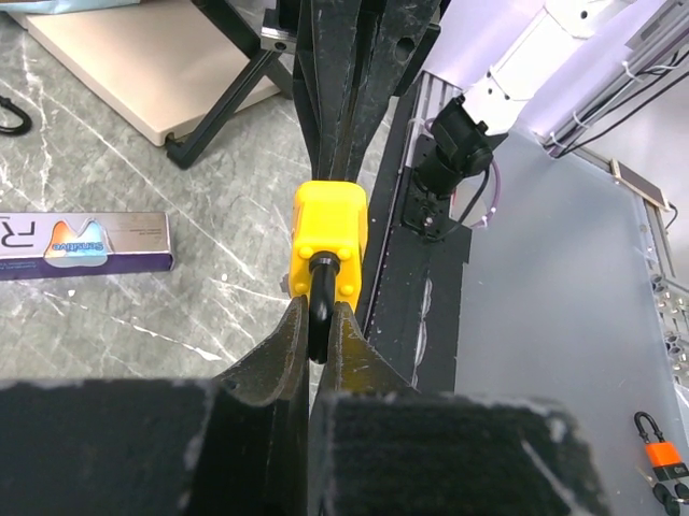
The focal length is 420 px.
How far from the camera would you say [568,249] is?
0.703 m

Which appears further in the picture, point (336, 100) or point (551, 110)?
point (551, 110)

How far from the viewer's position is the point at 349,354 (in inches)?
3.79

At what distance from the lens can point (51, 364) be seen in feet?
1.180

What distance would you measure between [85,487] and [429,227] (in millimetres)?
583

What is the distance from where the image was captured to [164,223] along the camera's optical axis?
1.371 ft

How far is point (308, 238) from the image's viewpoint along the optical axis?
0.140 metres

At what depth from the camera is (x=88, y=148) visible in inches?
18.57

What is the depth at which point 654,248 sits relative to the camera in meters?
0.807

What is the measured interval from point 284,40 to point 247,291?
302 mm

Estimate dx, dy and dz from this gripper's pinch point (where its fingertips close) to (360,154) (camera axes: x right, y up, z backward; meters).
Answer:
(0.013, 0.063, -0.028)

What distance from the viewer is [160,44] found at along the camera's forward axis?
1.808ft

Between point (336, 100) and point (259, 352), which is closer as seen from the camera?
point (259, 352)

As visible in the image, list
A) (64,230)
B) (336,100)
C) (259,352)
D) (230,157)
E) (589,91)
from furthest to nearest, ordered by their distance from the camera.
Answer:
(589,91) > (230,157) > (64,230) > (336,100) > (259,352)

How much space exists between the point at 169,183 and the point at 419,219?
0.328 metres

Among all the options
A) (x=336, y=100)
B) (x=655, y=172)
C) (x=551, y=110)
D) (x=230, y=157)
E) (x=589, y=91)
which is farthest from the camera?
(x=655, y=172)

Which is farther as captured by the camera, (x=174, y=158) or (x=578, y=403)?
(x=578, y=403)

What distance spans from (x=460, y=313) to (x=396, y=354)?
0.116 meters

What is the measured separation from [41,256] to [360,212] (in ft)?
1.114

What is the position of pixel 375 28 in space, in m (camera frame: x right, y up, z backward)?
(0.012, 0.087, -0.156)

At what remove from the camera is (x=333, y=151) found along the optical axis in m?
0.176

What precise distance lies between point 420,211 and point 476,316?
0.165 meters

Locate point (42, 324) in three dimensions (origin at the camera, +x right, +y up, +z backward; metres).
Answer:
(-0.268, -0.057, -0.372)

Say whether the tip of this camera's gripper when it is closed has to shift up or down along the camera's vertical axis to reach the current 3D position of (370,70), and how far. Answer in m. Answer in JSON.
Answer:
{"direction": "up", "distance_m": 0.091}

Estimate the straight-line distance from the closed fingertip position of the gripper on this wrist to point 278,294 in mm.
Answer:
330

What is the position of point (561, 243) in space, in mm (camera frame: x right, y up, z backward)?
(366, 29, -703)

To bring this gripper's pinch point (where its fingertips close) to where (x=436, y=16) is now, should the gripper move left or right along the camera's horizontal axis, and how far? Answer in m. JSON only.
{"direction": "right", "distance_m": 0.046}
